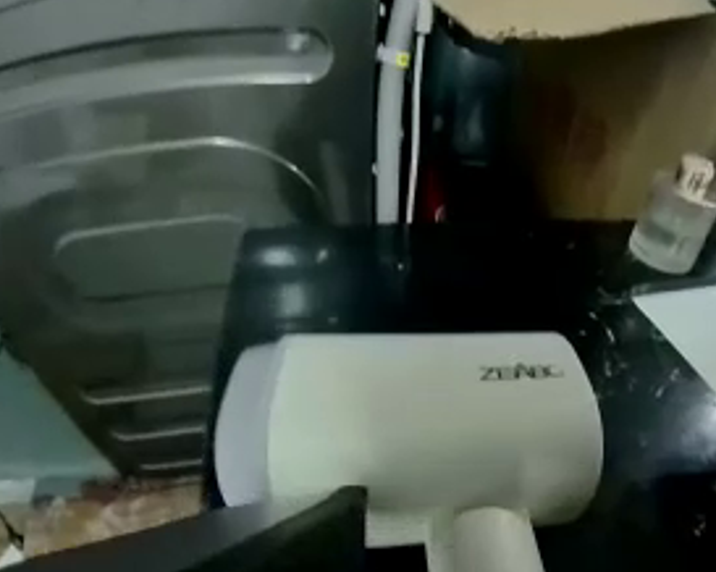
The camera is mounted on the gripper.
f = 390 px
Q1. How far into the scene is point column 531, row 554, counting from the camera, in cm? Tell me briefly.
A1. Somewhere near 8.9cm.

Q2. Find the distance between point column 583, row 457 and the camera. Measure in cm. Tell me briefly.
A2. Its depth is about 9.9cm.

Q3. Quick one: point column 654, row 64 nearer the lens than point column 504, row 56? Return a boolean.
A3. true

